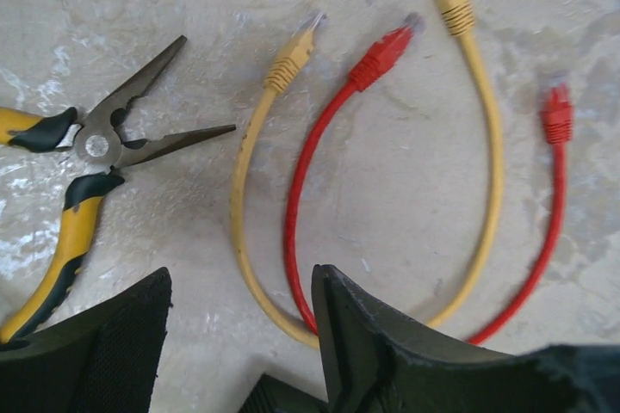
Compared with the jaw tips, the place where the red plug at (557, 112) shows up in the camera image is higher.
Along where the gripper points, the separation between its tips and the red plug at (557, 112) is 10.2 centimetres.
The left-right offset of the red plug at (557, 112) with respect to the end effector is 17.6 centimetres to the right.
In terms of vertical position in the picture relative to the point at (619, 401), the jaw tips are further up.
